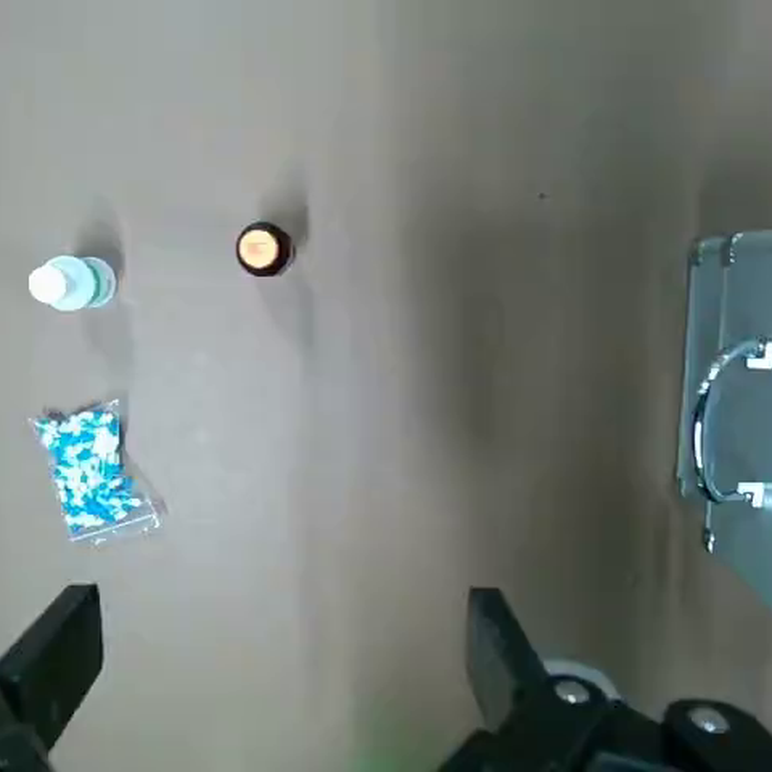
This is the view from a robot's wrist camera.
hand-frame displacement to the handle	28.7 cm right, 4.8 cm up and 26.7 cm forward
